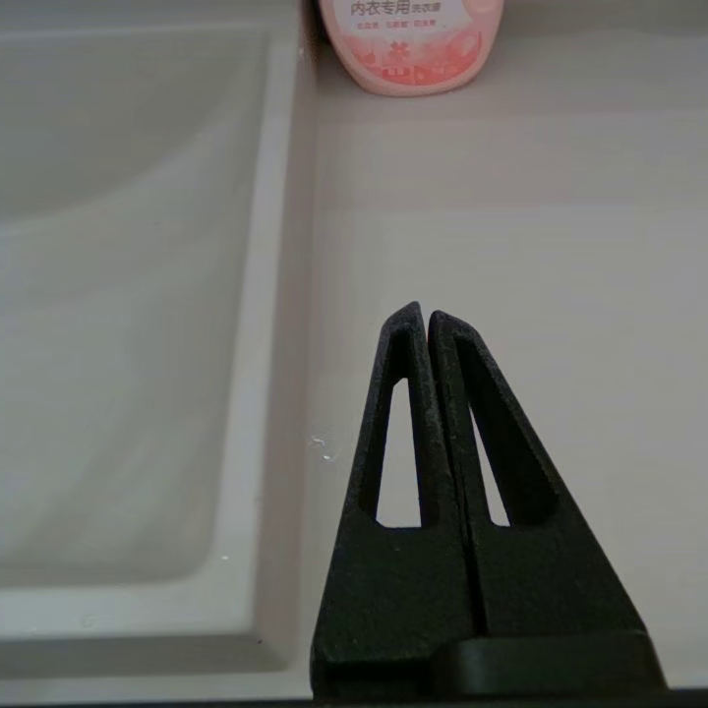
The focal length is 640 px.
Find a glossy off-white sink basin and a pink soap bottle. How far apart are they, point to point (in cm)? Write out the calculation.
Glossy off-white sink basin: at (26, 483), depth ≈ 25.4 cm
Pink soap bottle: at (410, 42), depth ≈ 28.5 cm
Gap in the image plane ≈ 24.9 cm
Depth gap = 28.5 - 25.4 = 3.1 cm
Distance = √(gap in the image plane² + depth gap²) = √(24.9² + 3.1²) = 25.1 cm
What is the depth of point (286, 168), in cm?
23.0
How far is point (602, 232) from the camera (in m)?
0.280
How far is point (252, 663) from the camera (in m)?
0.165
